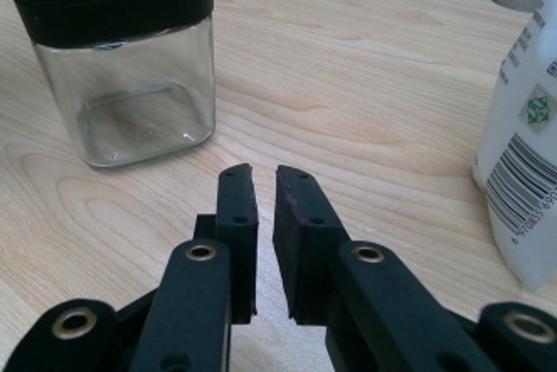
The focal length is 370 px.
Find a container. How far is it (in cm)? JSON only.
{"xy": [122, 36], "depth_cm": 12.9}
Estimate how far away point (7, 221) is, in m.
0.161
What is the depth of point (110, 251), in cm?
15.1
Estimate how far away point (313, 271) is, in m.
0.076
